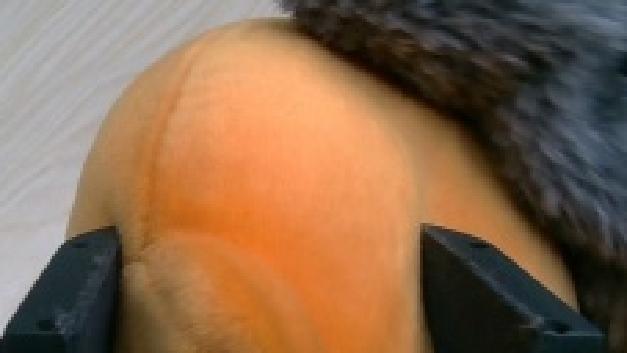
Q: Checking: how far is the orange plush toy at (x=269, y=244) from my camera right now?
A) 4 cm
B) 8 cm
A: B) 8 cm
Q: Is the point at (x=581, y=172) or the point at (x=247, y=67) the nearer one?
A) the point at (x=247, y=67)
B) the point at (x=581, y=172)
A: A) the point at (x=247, y=67)
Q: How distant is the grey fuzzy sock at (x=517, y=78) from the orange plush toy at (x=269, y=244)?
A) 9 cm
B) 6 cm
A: B) 6 cm
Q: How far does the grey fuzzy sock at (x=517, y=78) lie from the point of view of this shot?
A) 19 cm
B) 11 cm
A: B) 11 cm
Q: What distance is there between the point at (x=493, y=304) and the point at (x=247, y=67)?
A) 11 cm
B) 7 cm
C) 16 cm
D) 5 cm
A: D) 5 cm
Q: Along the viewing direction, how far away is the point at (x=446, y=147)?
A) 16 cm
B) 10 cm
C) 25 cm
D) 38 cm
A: B) 10 cm
